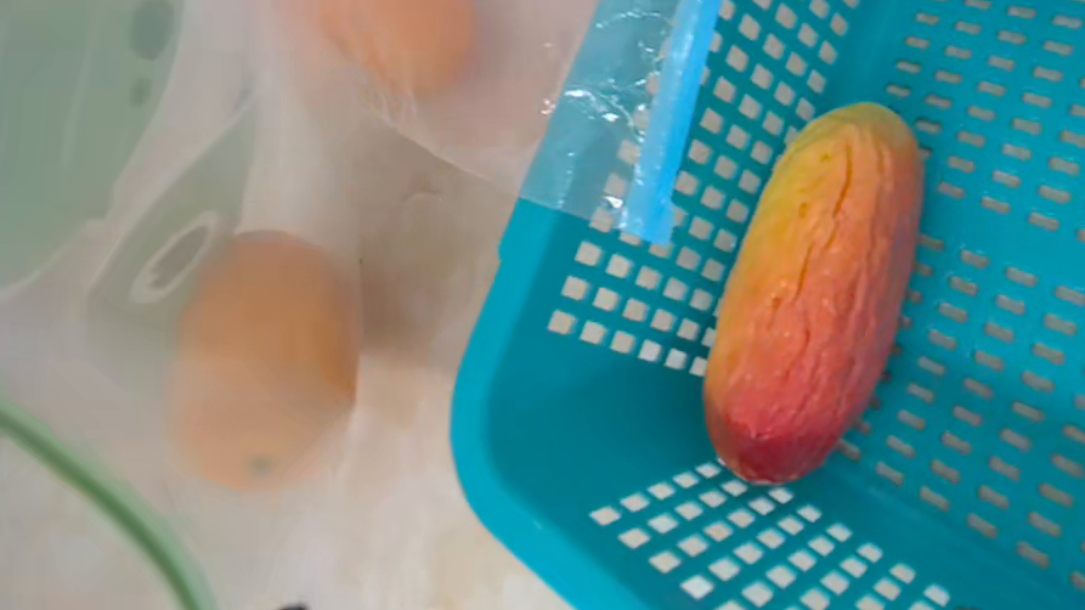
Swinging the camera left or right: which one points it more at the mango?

right

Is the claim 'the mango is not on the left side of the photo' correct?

yes

